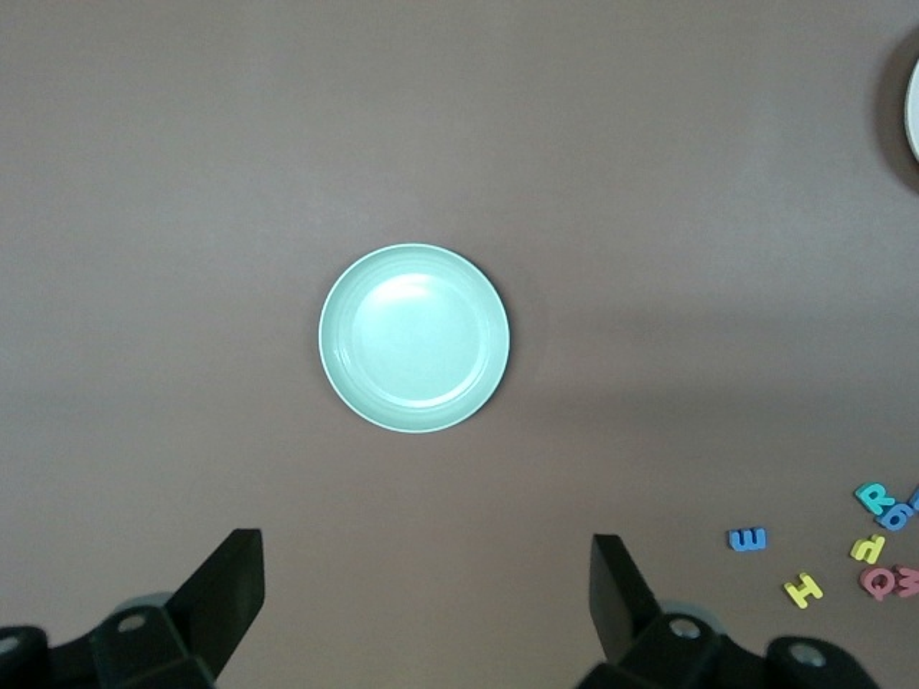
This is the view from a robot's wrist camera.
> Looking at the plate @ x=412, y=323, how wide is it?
199 millimeters or so.
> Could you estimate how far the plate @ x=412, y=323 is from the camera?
About 600 millimeters from the camera.
